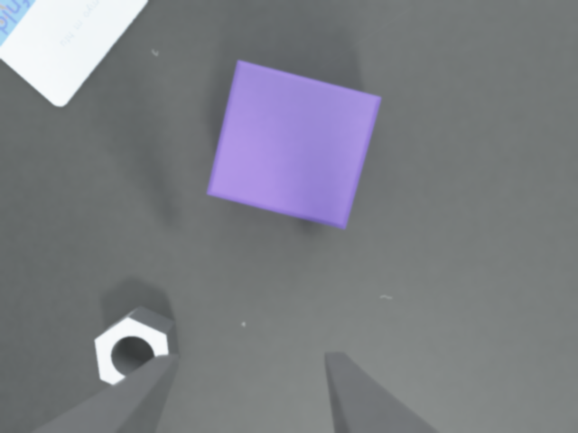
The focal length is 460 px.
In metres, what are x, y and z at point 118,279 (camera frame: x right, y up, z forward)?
(-0.065, -0.024, 0.177)

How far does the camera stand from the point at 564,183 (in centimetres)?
16.8

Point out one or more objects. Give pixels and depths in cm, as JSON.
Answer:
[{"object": "nut", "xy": [134, 325], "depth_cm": 16.5}, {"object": "block", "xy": [293, 144], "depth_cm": 13.8}]

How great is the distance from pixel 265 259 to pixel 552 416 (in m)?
0.128

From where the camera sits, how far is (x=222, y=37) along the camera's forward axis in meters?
0.164

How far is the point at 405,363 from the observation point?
0.179 m

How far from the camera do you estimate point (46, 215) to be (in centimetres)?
17.4

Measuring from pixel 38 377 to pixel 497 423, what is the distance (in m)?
0.182

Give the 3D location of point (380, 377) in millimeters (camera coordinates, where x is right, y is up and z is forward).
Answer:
(36, -63, 180)

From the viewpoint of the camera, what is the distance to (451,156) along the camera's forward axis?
0.551 feet

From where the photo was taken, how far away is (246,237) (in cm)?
17.4

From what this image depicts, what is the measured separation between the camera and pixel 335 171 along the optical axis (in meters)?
0.139

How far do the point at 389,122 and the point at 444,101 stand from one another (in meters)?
0.021

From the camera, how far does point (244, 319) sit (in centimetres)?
17.8

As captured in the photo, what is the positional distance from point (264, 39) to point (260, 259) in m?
0.080

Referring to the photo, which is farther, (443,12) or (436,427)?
(436,427)
